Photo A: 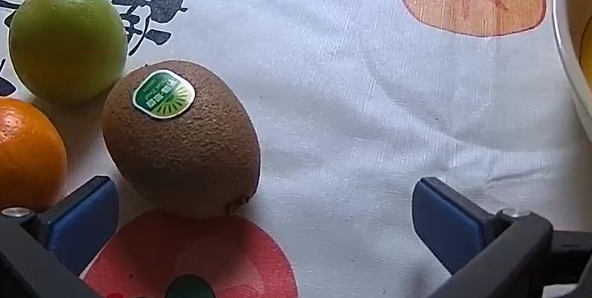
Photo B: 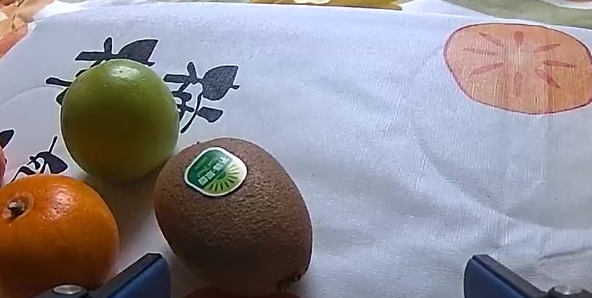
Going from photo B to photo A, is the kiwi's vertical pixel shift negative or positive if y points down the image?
Negative
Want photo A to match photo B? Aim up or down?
Up
